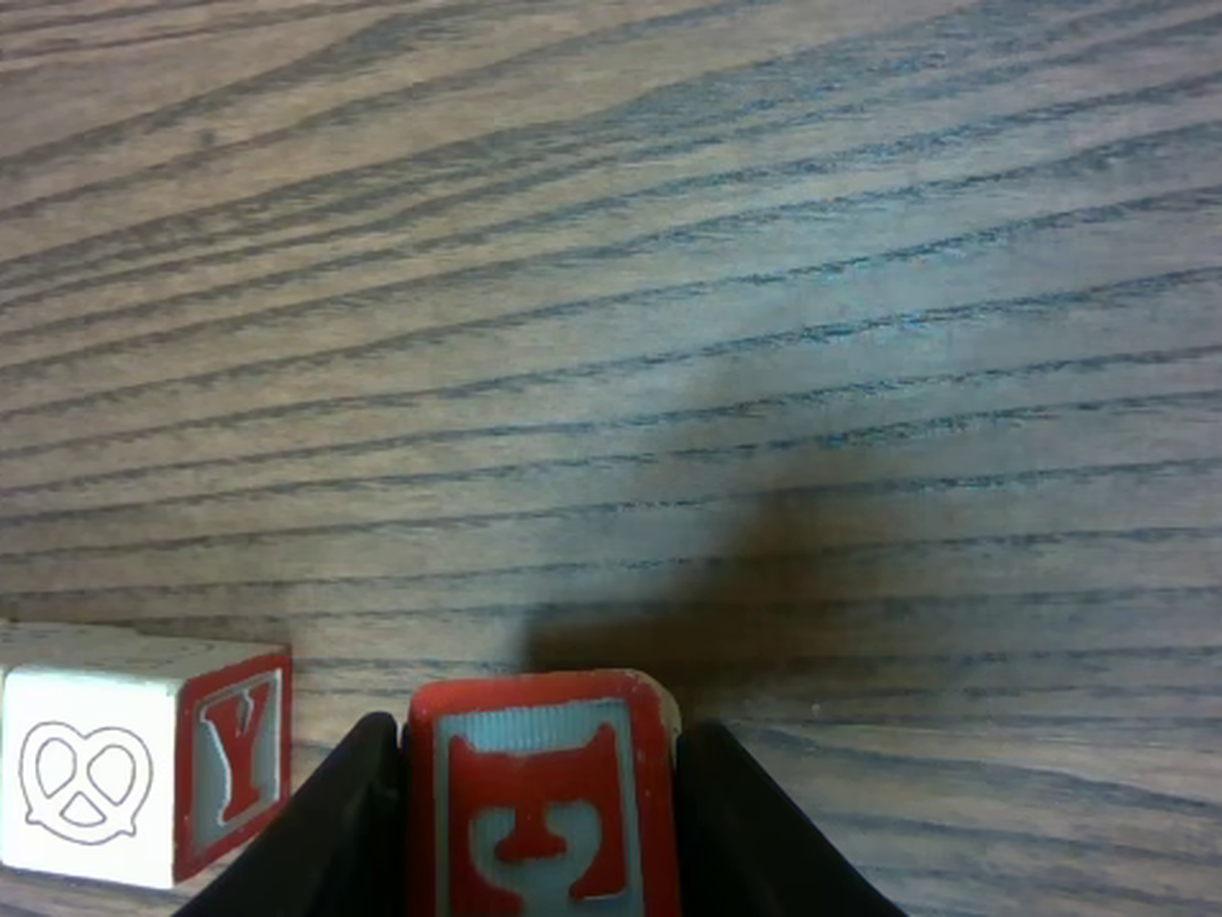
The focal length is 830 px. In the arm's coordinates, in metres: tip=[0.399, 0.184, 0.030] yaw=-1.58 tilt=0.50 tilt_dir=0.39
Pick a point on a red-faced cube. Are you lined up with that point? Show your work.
Red-faced cube: at (539, 746)
Where the gripper would land: (567, 762)
Error right in the picture ≈ 0.001 m
Error up in the picture ≈ 0.006 m
Picture right, in the arm's axes = (cos(yaw), sin(yaw)) = (cos(-1.58), sin(-1.58)) = (-0.009, -1.000)
Picture up, in the arm's axes = (-sin(yaw), cos(yaw)) = (1.000, -0.009)
Move = error right × picture right + error up × picture up = 0.001 × (-0.009, -1.000) + 0.006 × (1.000, -0.009) = (0.006, -0.001) m
New position = tip + move = (0.399, 0.184) + (0.006, -0.001) = (0.405, 0.183) m
Length of the move = √(0.006² + (-0.001)²) = 0.006 m
Lined up (within 0.02 m)? 0.006 < 0.02, so yes
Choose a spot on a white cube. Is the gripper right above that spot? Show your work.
White cube: at (147, 731)
Where the gripper would land: (567, 762)
Error right in the picture ≈ -0.063 m
Error up in the picture ≈ -0.005 m, ignoring height (the point only appears above the landing spot because of the viewpoint)
Picture right, in the arm's axes = (cos(yaw), sin(yaw)) = (cos(-1.58), sin(-1.58)) = (-0.009, -1.000)
Picture up, in the arm's axes = (-sin(yaw), cos(yaw)) = (1.000, -0.009)
Move = error right × picture right + error up × picture up = -0.063 × (-0.009, -1.000) + (-0.005) × (1.000, -0.009) = (-0.004, 0.063) m
New position = tip + move = (0.399, 0.184) + (-0.004, 0.063) = (0.395, 0.247) m
Length of the move = √((-0.004)² + 0.063²) = 0.063 m
Lined up (within 0.02 m)? 0.063 ≥ 0.02, so no
